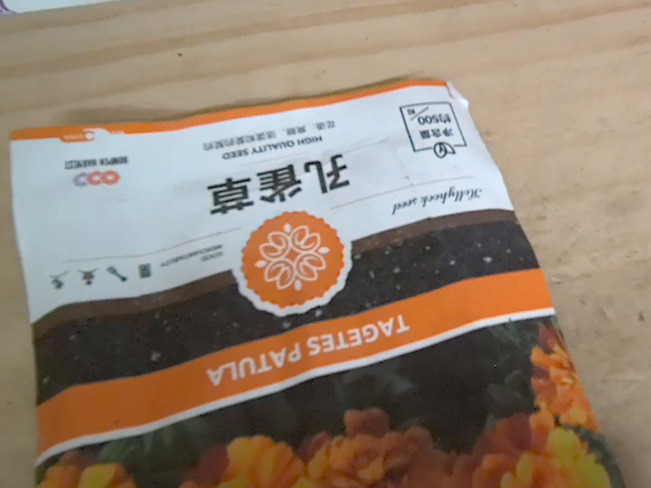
Is the separation between the spot at 512,323 and the camera under 30 cm? Write 1 for yes and 0 for no. -> 1
Is the separation between the spot at 339,356 and the camera under 17 cm? Write 1 for yes and 0 for no. -> 1
Is the separation between the spot at 599,158 and the camera under 24 cm? Write 1 for yes and 0 for no. -> 1
Is the separation between the spot at 575,175 and the camera under 8 cm? Write 1 for yes and 0 for no. -> 0
Is the separation between the spot at 36,389 and the camera under 20 cm? Write 1 for yes and 0 for no. -> 1
Is the separation between the spot at 33,148 and the camera under 9.8 cm? Write 1 for yes and 0 for no. -> 0
What's the distance between the spot at 512,323 and the spot at 575,175? Use a full sentence. -> The estimated distance from the spot at 575,175 to the spot at 512,323 is 4.6 cm.
